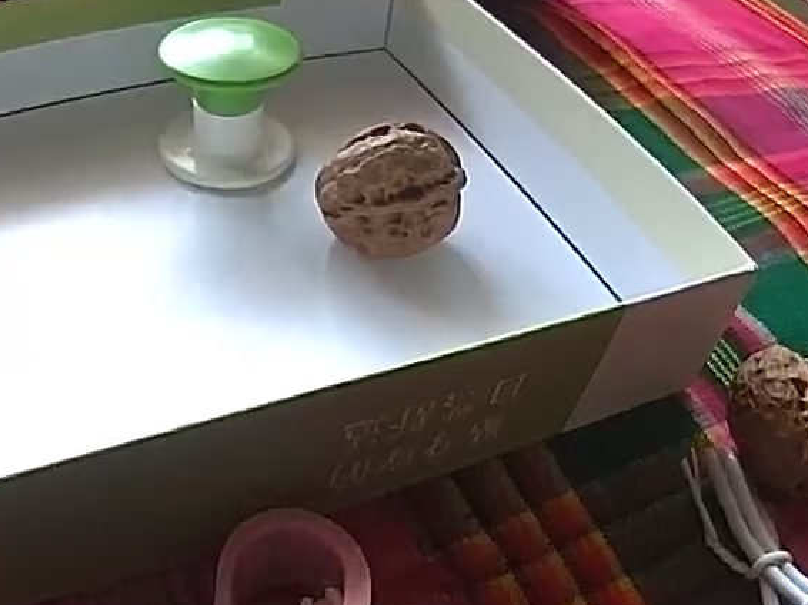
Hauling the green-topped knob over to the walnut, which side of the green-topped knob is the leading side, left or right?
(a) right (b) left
a
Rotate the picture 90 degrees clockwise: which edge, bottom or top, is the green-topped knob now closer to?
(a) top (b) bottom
a
